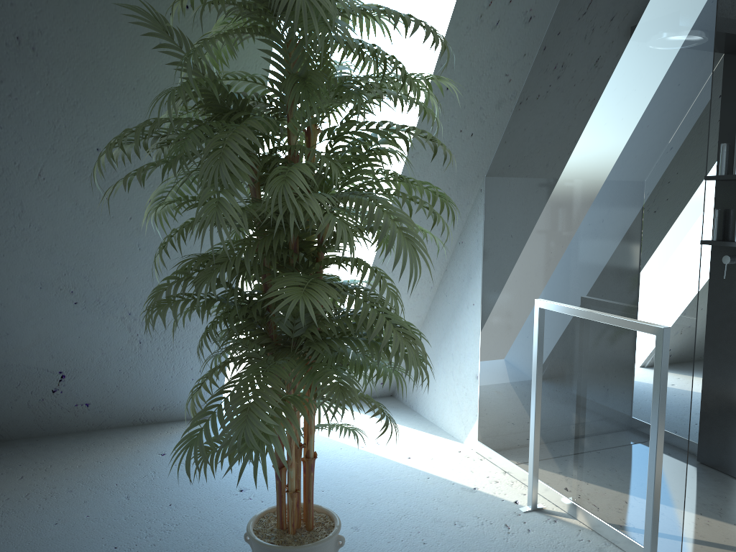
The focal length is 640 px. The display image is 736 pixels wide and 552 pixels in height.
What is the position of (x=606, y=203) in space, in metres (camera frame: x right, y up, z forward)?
(0.86, 0.26, 2.31)

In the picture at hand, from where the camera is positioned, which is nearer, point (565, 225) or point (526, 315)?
point (565, 225)

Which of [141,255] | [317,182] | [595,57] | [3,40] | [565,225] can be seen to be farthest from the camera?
[141,255]

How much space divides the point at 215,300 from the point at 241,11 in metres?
0.73

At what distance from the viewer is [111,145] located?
1.67 meters

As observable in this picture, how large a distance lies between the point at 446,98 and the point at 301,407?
1.61 metres

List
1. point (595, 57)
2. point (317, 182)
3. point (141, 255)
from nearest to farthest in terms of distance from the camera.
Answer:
point (317, 182) → point (595, 57) → point (141, 255)

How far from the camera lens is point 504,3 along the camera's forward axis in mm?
2451

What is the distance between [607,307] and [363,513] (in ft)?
4.07

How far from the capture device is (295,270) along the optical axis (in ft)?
5.92

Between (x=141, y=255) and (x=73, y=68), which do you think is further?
(x=141, y=255)

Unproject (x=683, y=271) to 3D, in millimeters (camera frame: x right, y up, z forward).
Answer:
(994, 15, 2010)

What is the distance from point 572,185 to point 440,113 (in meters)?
0.64

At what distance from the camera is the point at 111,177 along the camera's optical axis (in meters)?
2.45

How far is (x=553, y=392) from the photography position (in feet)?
8.59

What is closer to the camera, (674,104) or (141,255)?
(674,104)

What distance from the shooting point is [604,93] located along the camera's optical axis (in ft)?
7.54

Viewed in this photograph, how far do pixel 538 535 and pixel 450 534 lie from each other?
0.33 meters

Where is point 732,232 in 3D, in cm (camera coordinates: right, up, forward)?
(165, 20, 288)

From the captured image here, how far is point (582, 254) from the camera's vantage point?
2.43 meters

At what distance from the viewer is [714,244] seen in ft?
9.50

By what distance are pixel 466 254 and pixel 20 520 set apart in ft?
7.38

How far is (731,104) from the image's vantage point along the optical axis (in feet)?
9.41
